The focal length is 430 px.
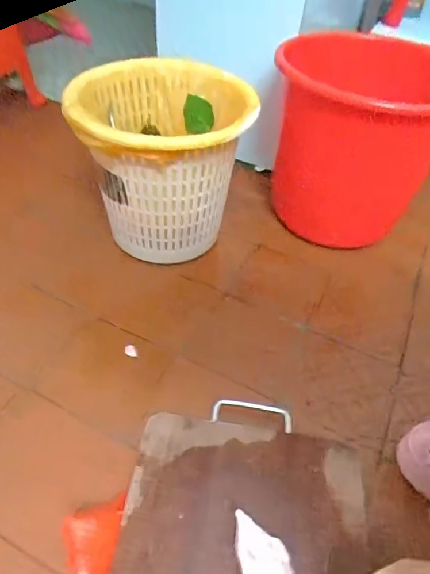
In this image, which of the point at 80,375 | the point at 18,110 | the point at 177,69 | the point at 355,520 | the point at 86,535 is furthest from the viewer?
the point at 18,110

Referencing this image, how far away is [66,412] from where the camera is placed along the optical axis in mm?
554

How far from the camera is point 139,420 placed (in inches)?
21.91

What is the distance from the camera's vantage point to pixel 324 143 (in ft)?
2.62

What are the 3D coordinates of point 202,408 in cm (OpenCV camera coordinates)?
(-1.7, 16.3, 57.2)

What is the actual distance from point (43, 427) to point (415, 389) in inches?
20.03

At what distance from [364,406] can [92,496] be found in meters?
0.37

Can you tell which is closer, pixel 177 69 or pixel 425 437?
pixel 425 437

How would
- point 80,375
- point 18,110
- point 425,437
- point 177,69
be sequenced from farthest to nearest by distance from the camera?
point 18,110
point 177,69
point 80,375
point 425,437

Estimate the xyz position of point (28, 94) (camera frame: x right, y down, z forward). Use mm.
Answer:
(-530, -548, 1209)

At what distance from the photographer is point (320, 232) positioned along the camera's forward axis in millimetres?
1108

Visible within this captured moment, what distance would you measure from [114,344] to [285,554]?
34.7 centimetres

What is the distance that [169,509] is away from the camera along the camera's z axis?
17.86 inches

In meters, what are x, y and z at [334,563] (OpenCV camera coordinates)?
(0.123, 0.285, 0.437)

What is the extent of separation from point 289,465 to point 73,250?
50.8 cm

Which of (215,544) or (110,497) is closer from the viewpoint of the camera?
(215,544)

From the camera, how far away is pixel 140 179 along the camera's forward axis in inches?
24.13

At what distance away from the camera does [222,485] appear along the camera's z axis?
0.47 m

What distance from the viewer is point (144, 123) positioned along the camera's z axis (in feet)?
2.67

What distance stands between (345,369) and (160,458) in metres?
0.30

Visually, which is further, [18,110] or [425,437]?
[18,110]

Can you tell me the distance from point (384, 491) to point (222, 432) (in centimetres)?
21.2

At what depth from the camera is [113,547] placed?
1.352 feet
